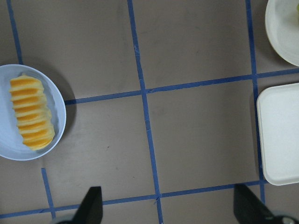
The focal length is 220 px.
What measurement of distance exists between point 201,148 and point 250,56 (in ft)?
0.728

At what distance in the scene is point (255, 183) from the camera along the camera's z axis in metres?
0.495

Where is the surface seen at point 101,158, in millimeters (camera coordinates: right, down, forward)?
(-110, 105, 485)

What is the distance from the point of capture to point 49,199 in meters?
0.498

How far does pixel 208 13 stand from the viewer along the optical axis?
0.445m

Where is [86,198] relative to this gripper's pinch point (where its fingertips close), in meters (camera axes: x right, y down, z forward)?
(-0.050, -0.007, -0.032)

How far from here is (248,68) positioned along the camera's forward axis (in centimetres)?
46.1

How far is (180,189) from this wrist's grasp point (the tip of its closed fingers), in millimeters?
361

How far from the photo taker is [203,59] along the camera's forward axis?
1.500 ft

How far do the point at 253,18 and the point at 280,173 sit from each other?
34.4cm

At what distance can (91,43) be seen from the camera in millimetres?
452

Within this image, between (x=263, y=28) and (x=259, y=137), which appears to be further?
(x=259, y=137)

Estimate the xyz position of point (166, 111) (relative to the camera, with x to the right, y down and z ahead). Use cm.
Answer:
(3.4, -0.1, 47.2)

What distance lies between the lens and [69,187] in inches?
19.45

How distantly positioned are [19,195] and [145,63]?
1.362ft

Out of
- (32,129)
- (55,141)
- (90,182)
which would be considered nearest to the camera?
(32,129)

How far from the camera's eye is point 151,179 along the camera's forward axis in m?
0.492

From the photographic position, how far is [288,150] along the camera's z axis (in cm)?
48.3

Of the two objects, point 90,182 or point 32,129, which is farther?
point 90,182

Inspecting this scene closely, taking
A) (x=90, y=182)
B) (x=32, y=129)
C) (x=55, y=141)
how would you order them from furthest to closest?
(x=90, y=182), (x=55, y=141), (x=32, y=129)

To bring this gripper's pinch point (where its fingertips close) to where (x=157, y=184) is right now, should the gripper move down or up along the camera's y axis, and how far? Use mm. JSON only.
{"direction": "down", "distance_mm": 107}

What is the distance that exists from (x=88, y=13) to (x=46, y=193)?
0.407 metres

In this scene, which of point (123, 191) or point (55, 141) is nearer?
point (55, 141)

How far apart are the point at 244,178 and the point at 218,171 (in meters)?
0.063

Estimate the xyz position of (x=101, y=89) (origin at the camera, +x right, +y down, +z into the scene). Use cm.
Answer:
(-10.6, -4.8, 46.5)

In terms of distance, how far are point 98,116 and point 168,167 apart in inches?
7.62

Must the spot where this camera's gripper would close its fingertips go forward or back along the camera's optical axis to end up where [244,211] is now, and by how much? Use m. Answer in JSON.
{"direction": "back", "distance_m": 0.032}
